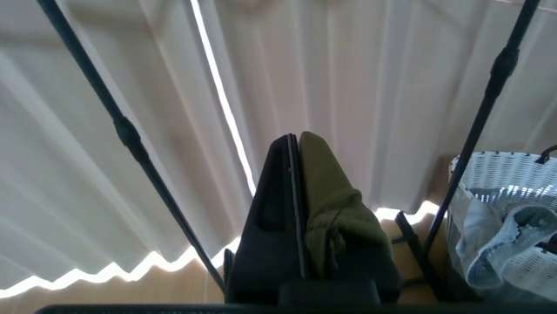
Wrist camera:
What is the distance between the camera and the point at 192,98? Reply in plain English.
The depth of the point at 192,98 is 68.7 cm.

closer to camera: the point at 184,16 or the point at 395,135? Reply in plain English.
Comparing the point at 184,16 with the point at 395,135, the nearer to the camera is the point at 184,16.

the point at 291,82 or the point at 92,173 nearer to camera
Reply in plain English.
Between the point at 291,82 and the point at 92,173, the lens is nearest to the point at 291,82.

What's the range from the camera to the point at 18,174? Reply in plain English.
The distance between the lens and the point at 18,174 is 77.7 cm.

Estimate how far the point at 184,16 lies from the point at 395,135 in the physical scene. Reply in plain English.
The distance from the point at 395,135 to the point at 184,16 is 68.0 cm.

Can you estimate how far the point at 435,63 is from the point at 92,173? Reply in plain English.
From the point at 92,173 to the point at 435,63 it is 98.1 cm.

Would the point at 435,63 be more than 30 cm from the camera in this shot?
yep

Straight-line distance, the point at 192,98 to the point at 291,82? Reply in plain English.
The point at 291,82 lies at a distance from the point at 192,98 of about 24.3 cm.

